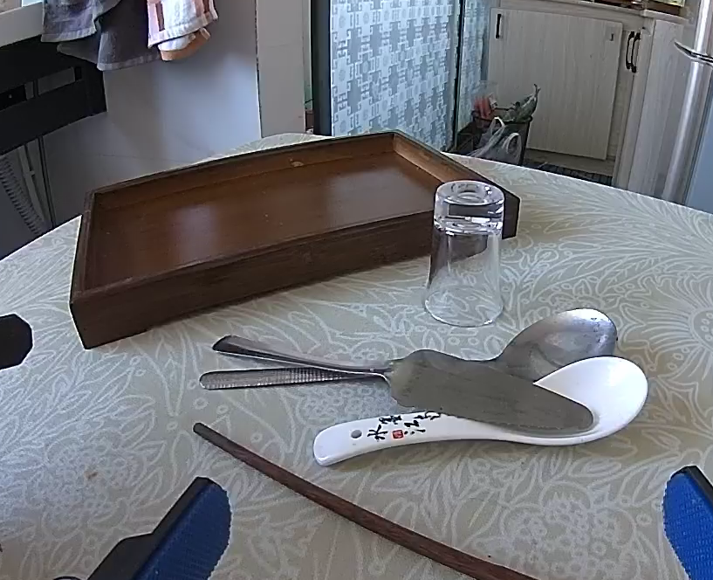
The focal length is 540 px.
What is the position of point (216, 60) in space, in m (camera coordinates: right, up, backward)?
(-0.232, 0.362, -0.782)

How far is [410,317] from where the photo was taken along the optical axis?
0.889ft

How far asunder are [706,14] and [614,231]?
0.575m

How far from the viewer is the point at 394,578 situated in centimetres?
15.1

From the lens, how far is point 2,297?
12.26 inches

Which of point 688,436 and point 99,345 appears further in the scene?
point 99,345

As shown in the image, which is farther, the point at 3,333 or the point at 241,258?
the point at 241,258

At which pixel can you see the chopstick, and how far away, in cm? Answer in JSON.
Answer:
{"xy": [448, 553], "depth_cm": 15.2}

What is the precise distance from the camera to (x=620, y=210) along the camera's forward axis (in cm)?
38.6

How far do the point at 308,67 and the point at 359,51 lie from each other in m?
0.199

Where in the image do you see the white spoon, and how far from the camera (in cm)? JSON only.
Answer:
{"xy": [462, 431], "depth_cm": 18.9}

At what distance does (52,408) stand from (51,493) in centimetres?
5.2

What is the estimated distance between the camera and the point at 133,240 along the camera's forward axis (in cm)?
34.5

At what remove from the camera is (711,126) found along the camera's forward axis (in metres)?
0.690

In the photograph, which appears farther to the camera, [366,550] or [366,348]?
[366,348]

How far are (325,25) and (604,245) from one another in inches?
32.30

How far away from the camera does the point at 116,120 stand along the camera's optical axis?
0.947 meters

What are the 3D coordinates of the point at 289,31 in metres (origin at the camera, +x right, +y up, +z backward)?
(-0.122, 0.418, -0.801)

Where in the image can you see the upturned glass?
[465, 255]

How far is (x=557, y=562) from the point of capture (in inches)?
5.88
